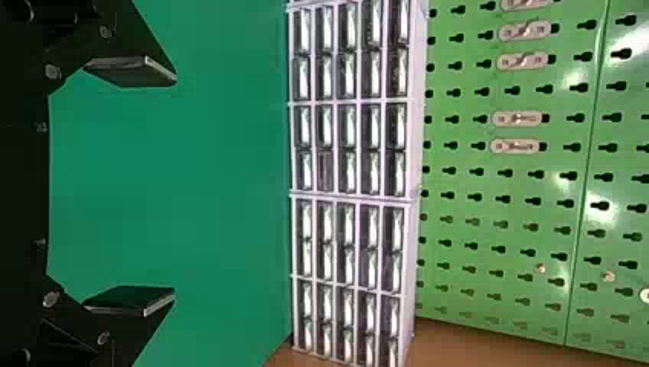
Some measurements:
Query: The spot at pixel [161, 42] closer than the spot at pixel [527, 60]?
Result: yep
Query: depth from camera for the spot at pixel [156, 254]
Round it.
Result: Depth: 37 cm.
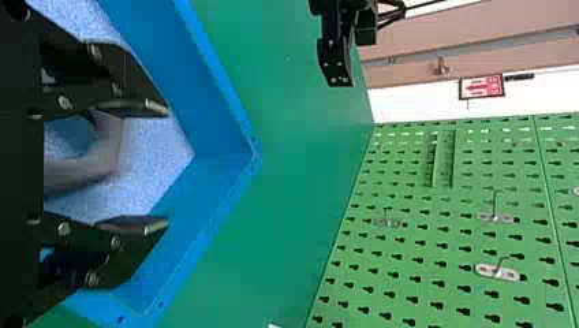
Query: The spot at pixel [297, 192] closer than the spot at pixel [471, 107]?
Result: yep
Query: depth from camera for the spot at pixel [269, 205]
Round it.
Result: Depth: 58 cm.
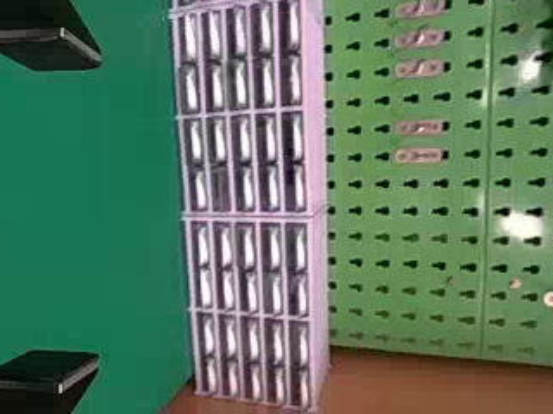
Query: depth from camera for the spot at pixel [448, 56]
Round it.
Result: Depth: 62 cm.
